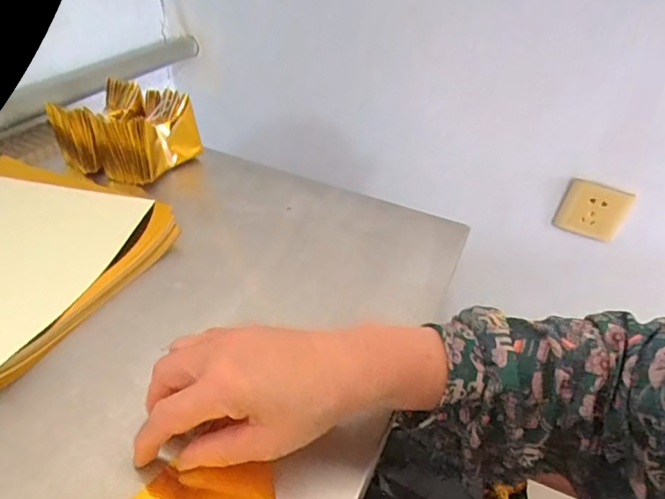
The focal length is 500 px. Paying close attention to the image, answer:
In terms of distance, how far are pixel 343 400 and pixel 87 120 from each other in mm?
421

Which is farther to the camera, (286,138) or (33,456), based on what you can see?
(286,138)

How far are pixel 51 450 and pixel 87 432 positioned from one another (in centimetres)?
2.3

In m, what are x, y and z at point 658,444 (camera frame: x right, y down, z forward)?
(0.186, 0.111, 0.286)

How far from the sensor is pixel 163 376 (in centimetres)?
31.4

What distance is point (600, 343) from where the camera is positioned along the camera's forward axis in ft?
1.095

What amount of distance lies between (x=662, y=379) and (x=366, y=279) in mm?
247

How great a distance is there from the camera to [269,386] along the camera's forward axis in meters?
0.287

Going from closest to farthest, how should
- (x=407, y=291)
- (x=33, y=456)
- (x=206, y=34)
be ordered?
(x=33, y=456) → (x=407, y=291) → (x=206, y=34)

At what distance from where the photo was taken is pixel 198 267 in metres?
0.473

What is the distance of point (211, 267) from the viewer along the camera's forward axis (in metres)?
0.475

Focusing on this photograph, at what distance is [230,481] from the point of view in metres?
0.313

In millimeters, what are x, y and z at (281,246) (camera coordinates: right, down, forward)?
(-52, -3, 503)

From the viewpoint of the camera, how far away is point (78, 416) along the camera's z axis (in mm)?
343

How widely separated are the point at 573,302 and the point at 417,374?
641 mm

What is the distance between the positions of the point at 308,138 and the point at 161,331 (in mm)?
590

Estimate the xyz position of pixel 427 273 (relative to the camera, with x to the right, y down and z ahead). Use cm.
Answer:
(9.3, 2.3, 49.0)

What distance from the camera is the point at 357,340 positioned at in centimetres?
31.6

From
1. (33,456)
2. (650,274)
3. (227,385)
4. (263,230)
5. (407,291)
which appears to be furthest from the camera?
(650,274)

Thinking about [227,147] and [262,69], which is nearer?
[262,69]

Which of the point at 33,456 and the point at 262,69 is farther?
the point at 262,69

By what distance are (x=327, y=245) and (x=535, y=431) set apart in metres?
0.252

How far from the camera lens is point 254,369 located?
29.2 centimetres
